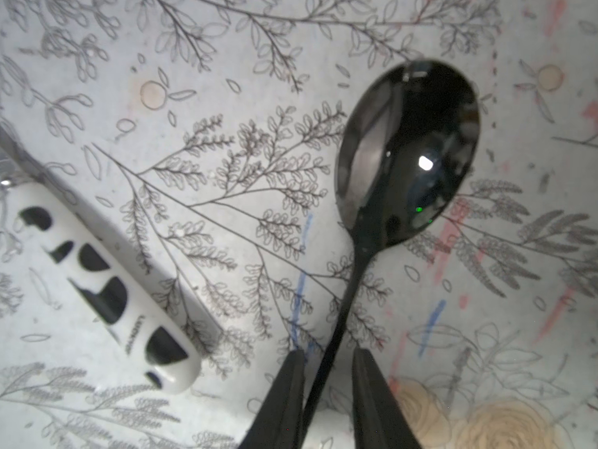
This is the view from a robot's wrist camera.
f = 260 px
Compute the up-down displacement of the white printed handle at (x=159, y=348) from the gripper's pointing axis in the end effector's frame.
Up: 1.5 cm

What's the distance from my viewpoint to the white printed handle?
8.3 cm

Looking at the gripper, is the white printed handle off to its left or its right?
Left

